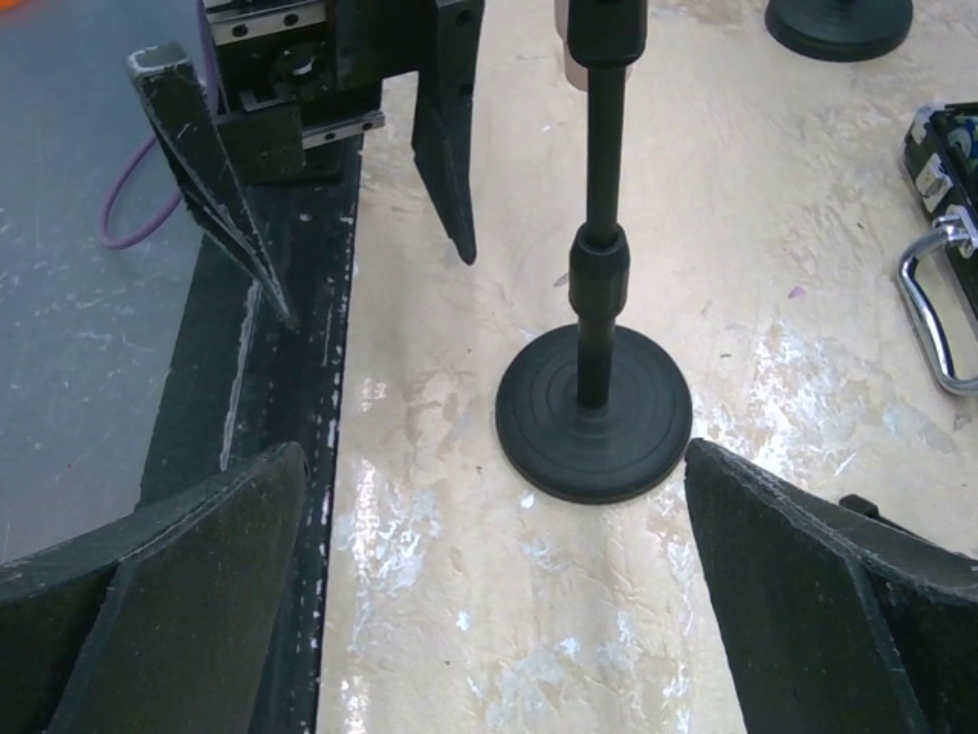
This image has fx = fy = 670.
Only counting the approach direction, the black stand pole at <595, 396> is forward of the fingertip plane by 150 mm.
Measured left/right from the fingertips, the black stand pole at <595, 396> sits 54 mm to the right.
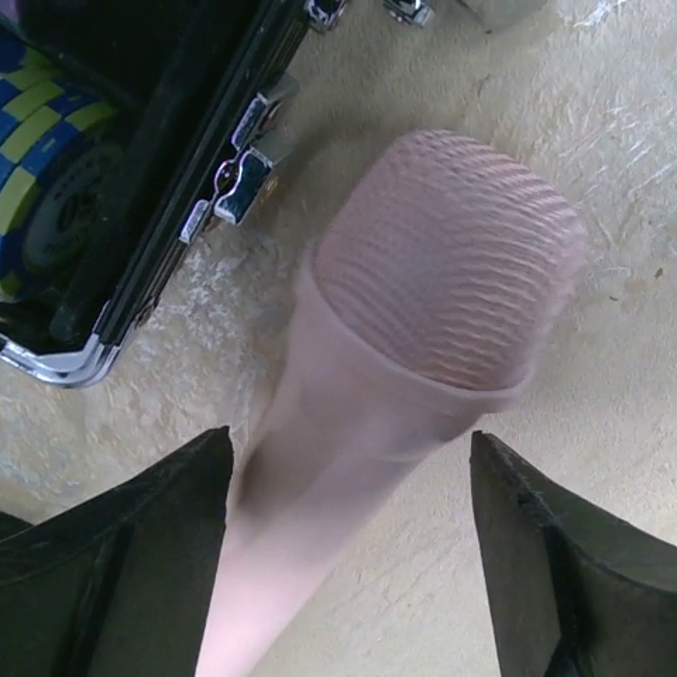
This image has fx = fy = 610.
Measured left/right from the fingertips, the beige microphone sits 18 mm to the right.
